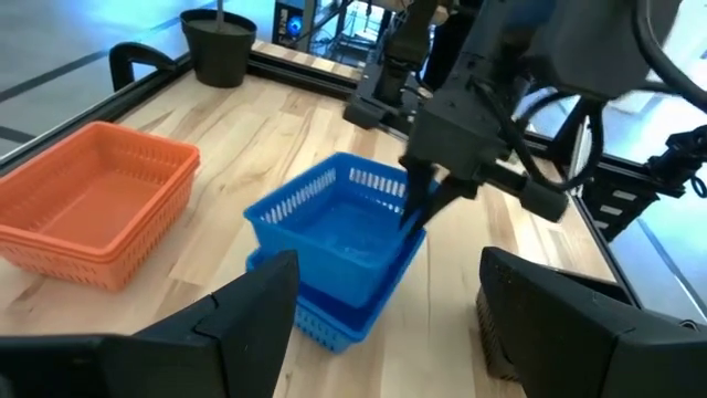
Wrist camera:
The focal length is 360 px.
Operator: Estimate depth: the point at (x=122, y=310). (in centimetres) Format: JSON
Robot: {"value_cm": 30.1}
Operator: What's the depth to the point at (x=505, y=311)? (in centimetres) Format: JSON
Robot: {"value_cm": 9.2}
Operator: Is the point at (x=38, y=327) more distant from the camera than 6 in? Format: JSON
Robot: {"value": true}
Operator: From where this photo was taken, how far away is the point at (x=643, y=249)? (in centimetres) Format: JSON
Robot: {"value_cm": 221.0}
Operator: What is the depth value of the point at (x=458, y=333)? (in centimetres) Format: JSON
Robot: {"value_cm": 36.7}
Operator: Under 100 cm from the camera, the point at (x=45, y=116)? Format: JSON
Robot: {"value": false}
